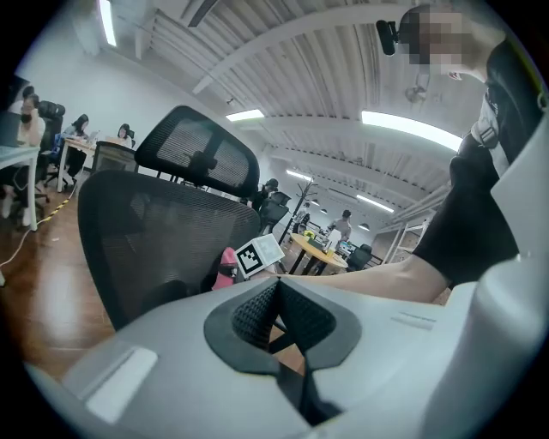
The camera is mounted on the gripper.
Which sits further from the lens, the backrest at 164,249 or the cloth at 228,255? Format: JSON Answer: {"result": "cloth"}
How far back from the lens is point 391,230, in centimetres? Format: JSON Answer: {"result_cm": 371.4}
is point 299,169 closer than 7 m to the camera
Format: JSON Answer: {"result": true}
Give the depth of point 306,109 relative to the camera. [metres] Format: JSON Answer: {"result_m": 2.008}
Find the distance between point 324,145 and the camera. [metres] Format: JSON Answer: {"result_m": 2.913}
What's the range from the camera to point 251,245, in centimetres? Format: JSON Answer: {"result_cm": 26.4}
